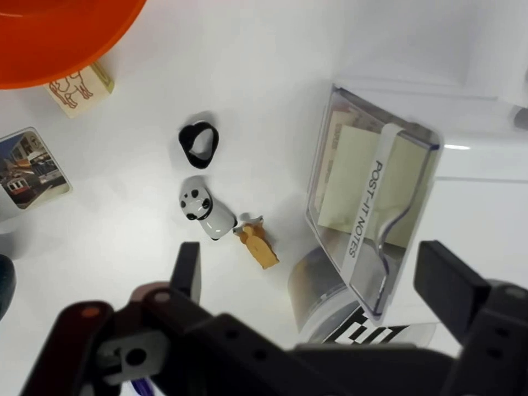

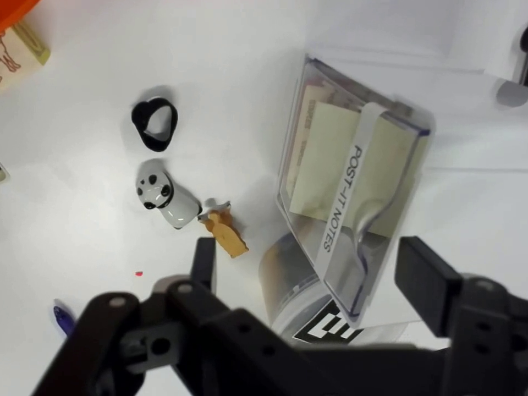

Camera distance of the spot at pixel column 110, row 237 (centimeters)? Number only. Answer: 30.0
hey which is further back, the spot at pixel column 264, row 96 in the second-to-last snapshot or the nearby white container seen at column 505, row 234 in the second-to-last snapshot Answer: spot at pixel column 264, row 96 in the second-to-last snapshot
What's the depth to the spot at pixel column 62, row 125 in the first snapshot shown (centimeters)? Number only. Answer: 27.0
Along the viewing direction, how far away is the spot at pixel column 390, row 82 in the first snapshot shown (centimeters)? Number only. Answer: 31.2
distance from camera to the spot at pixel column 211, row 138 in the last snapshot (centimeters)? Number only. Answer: 28.1
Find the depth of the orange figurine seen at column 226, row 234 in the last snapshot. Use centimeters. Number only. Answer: 31.0
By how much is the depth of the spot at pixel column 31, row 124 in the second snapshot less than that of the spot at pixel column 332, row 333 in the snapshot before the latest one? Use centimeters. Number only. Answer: 7.8
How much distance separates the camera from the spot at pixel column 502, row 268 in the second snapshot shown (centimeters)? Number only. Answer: 21.1
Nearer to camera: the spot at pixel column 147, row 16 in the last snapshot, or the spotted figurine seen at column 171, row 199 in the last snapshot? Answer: spot at pixel column 147, row 16 in the last snapshot
